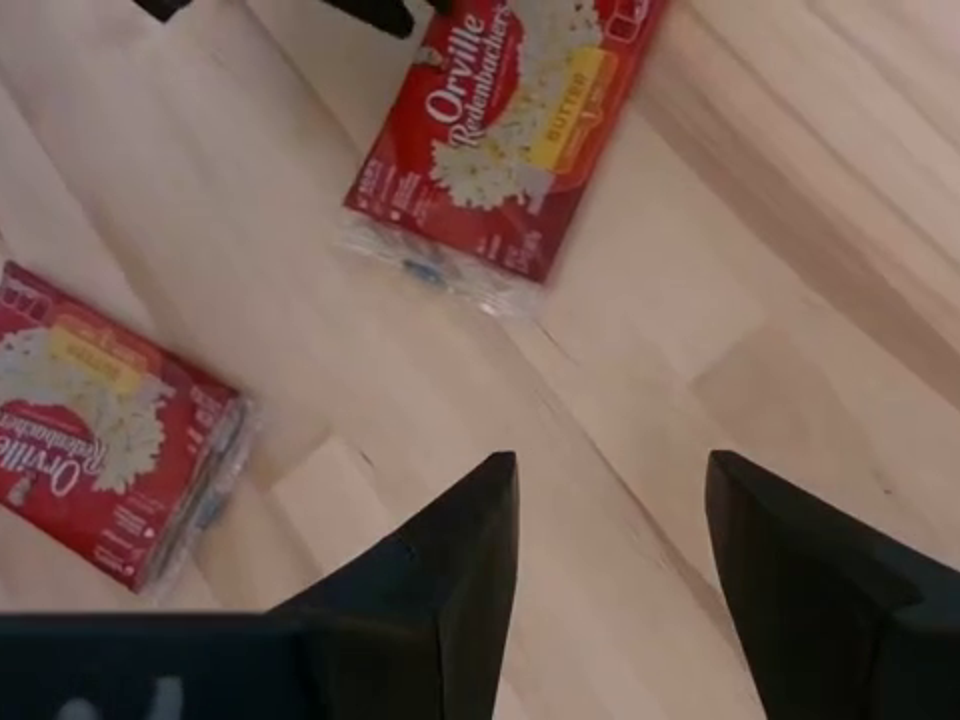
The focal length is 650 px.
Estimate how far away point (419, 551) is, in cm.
6.9
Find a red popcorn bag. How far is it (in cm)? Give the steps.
Pixel: (81, 423)
Opposite edges: (23, 517), (141, 338)
Size in pixels = √((141 − 23)² + (517 − 338)²) = 214 px
True size ≈ 9.9 cm
Distance = focal length × true size ÷ size in pixels = 650 × 9.9 ÷ 214 = 30.1 cm
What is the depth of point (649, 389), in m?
0.28
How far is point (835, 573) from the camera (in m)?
0.07
